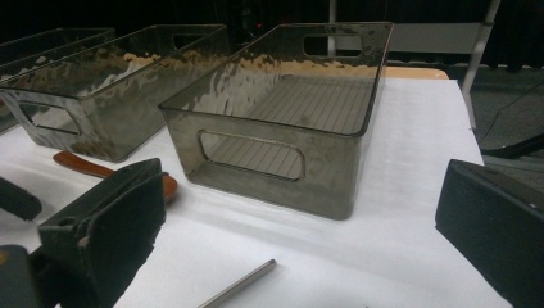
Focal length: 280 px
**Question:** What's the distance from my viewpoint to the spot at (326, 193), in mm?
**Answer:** I'd estimate 193mm.

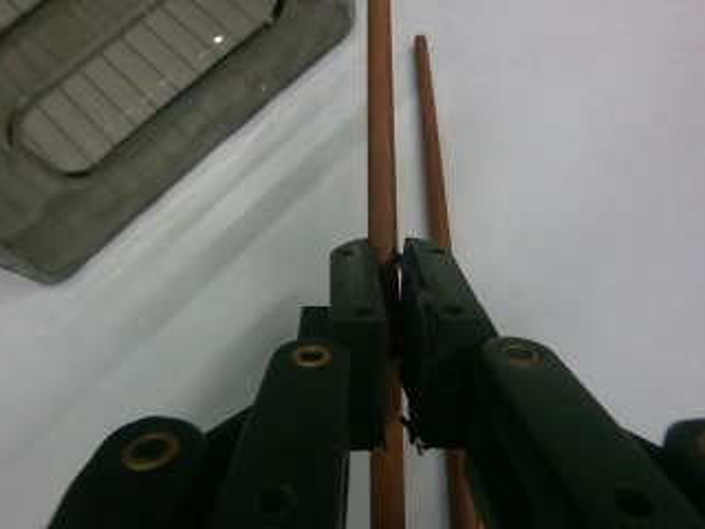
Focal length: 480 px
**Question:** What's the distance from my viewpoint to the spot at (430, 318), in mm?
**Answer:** I'd estimate 80mm.

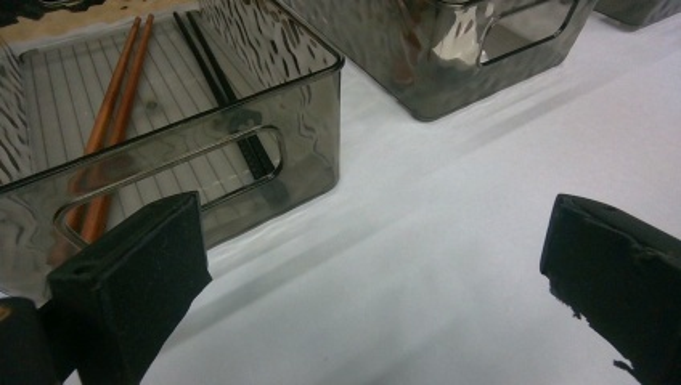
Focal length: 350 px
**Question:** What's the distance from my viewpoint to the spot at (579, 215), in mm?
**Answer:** I'd estimate 75mm.

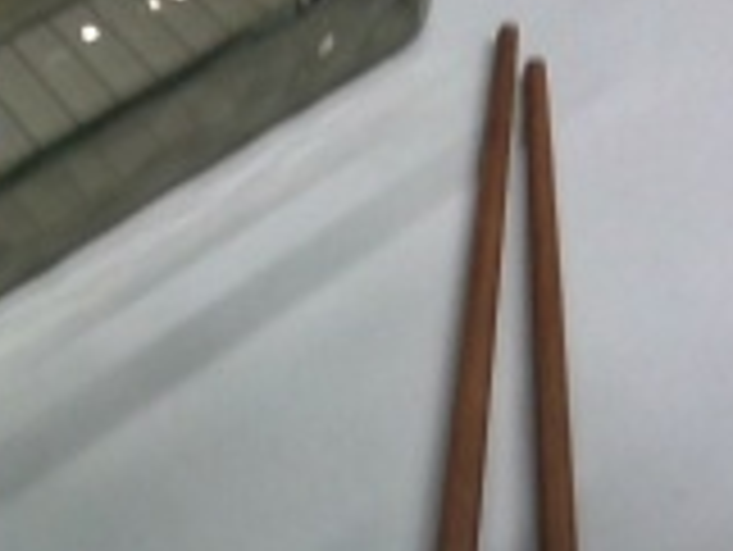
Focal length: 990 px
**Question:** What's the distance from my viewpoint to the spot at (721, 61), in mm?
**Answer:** I'd estimate 230mm.

